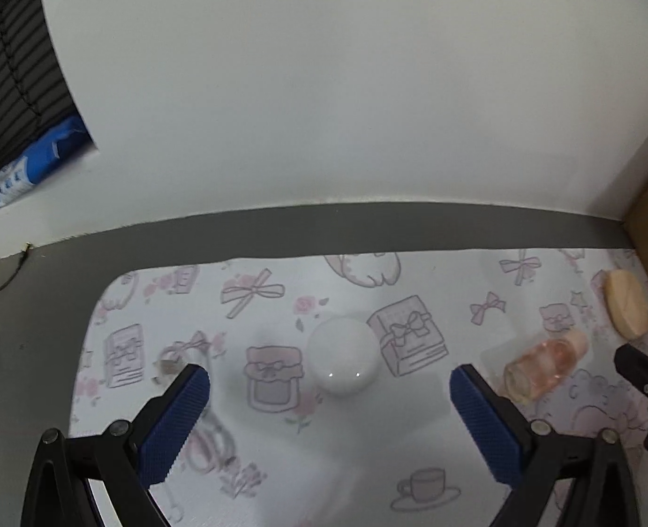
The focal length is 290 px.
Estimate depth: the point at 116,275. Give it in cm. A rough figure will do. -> Approx. 19 cm
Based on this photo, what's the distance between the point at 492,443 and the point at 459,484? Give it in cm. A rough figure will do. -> Approx. 6 cm
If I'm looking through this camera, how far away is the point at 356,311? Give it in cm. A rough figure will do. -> Approx. 16 cm
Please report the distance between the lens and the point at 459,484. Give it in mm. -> Approx. 99 mm
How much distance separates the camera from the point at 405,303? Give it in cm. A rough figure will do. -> Approx. 16 cm
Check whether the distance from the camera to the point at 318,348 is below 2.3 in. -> No
